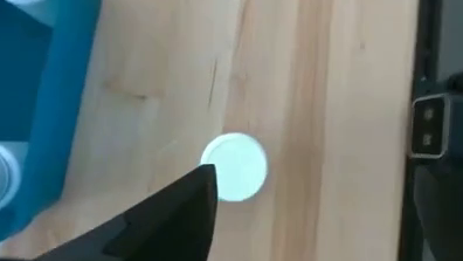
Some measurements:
How close are the fingertips to the white cap at (x=235, y=152), distance-wise? Use centimeters. Just the number.
10.4

how far the teal basket at (x=19, y=105) from gripper fingers
Use centimeters. Just the number.
23.9

